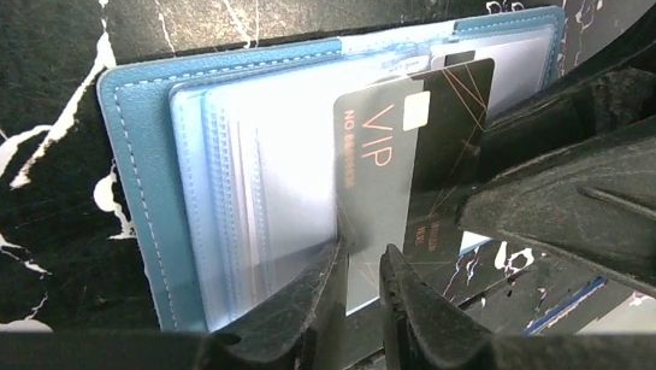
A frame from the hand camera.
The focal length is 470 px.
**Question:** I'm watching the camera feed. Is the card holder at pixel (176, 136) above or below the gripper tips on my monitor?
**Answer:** Above.

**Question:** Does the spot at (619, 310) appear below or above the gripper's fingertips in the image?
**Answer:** Below.

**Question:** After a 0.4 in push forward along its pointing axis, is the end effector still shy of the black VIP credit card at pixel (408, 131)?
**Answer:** Yep.

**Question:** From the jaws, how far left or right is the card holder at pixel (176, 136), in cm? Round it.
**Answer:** left 4

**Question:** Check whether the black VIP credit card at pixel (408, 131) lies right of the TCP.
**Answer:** Yep.

